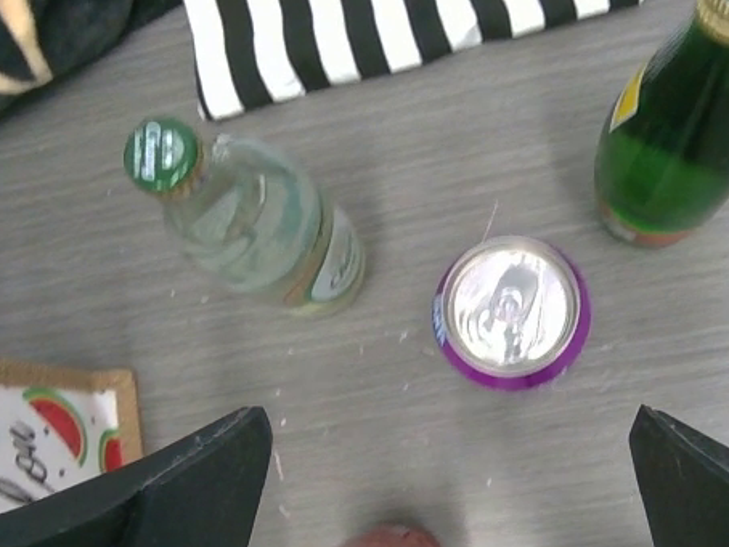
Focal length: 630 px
<question>Compare the striped cloth at (x=285, y=26) with the purple can at (x=509, y=300): which one is closer to the camera? Reply in plain English.</question>
<answer>Looking at the striped cloth at (x=285, y=26) and the purple can at (x=509, y=300), the camera sits closer to the purple can.</answer>
<question>Please work out how wide the Chang bottle at (x=249, y=215) is. Reply in plain English.</question>
<answer>The Chang bottle at (x=249, y=215) measures 2.2 inches across.</answer>
<question>Can I get the width of the purple can at (x=509, y=300)? Reply in plain English.</question>
<answer>The estimated width of the purple can at (x=509, y=300) is 2.4 inches.</answer>
<question>If you measured straight from the purple can at (x=509, y=300) to the Chang bottle at (x=249, y=215) with a ruler, what would you get? Reply in plain English.</question>
<answer>In the real scene, the purple can at (x=509, y=300) and the Chang bottle at (x=249, y=215) are separated by 4.2 inches, point to point.</answer>
